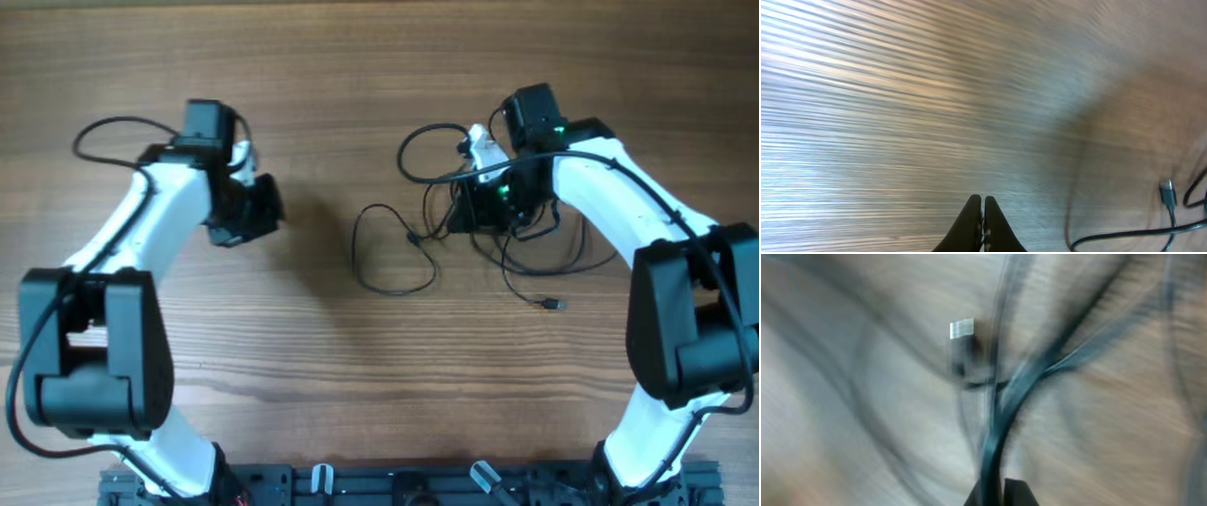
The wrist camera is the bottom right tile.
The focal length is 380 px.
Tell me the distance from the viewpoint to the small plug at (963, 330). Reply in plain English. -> 0.161 m.
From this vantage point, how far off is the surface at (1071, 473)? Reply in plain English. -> Depth: 0.149 m.
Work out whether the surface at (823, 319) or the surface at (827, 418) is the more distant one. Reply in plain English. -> The surface at (827, 418) is further away.
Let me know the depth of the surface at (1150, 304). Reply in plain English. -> Approximately 0.112 m.
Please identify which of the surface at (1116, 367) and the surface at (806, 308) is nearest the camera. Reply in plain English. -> Should be the surface at (1116, 367).
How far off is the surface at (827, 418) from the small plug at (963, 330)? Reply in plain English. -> It comes to 0.144 m.
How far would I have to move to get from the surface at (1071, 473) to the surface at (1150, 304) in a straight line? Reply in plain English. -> The distance is about 0.072 m.
